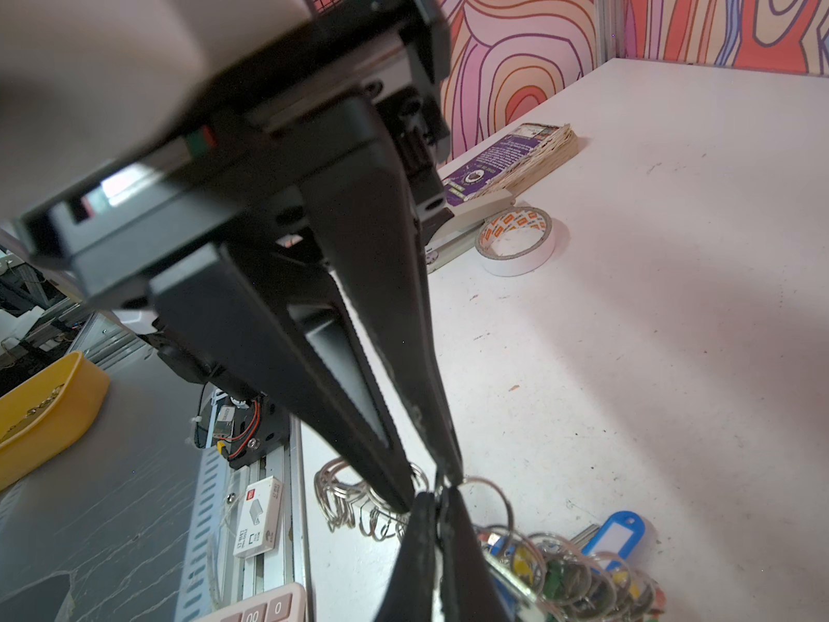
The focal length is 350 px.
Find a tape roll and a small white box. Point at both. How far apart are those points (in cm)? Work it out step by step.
Tape roll: at (515, 240), depth ≈ 41.2 cm
Small white box: at (260, 504), depth ≈ 32.0 cm
Offset across the image ≈ 35.3 cm
Depth offset = 41.2 − 32.0 = 9.2 cm
Total distance = √(offset across the image² + depth offset²) = √(35.3² + 9.2²) = 36.5 cm
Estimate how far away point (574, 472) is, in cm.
24.9
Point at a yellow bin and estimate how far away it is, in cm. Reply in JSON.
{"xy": [80, 394], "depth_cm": 53.4}
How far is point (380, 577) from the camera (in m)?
0.26
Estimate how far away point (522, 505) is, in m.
0.25
